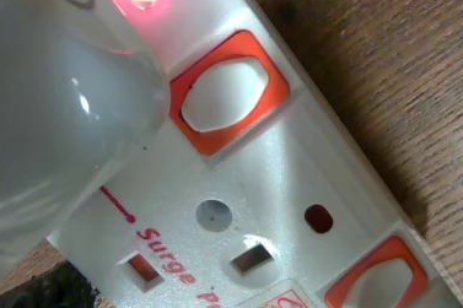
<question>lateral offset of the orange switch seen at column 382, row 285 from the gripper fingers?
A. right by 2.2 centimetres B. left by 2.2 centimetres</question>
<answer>A. right by 2.2 centimetres</answer>
